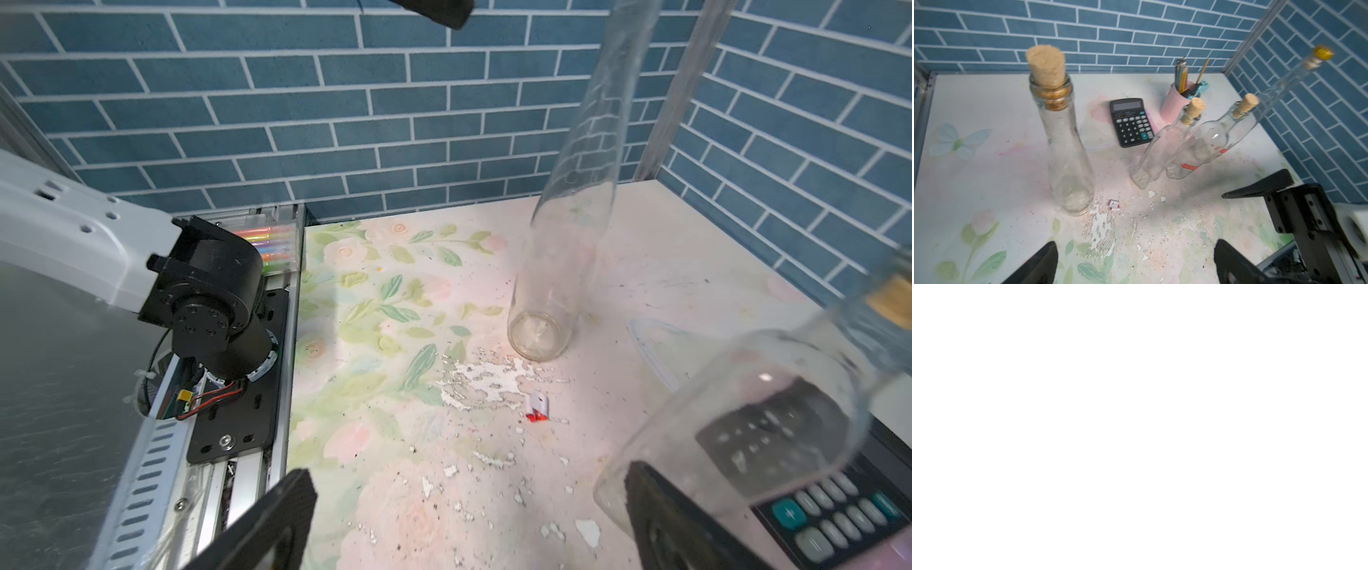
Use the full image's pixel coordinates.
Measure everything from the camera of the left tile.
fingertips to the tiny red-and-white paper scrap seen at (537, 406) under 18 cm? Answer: No
